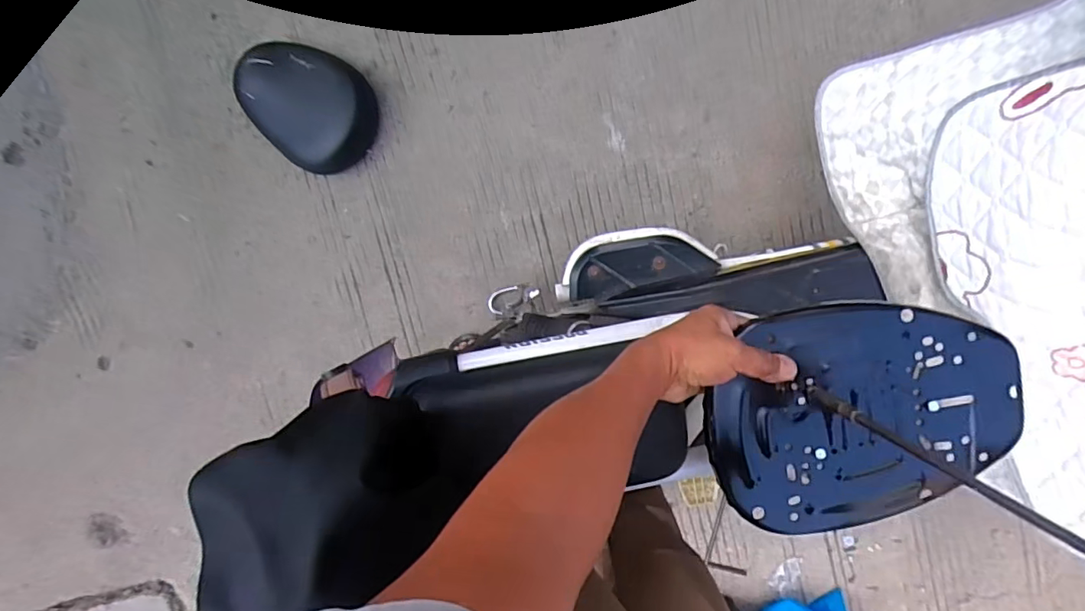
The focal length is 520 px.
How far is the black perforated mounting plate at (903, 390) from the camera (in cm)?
50.2
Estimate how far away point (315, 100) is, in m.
1.035
